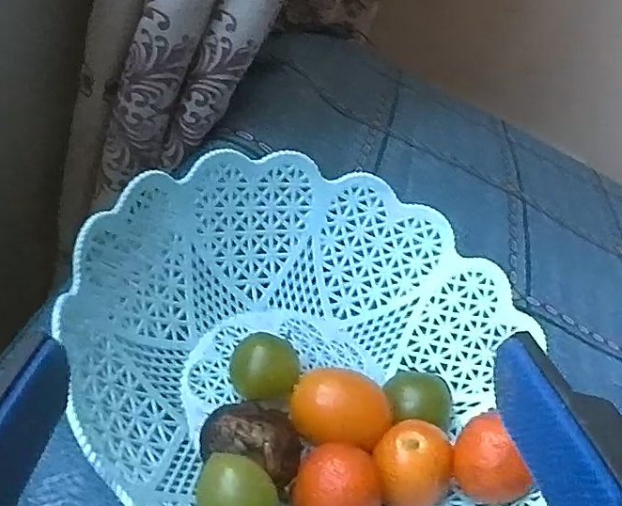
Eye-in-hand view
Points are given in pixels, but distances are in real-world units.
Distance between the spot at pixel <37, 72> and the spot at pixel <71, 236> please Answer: 5.1 inches
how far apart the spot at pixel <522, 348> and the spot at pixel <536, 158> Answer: 19.5 inches
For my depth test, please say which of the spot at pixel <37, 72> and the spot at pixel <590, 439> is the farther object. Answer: The spot at pixel <37, 72>
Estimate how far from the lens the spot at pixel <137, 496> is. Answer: 6.4 inches
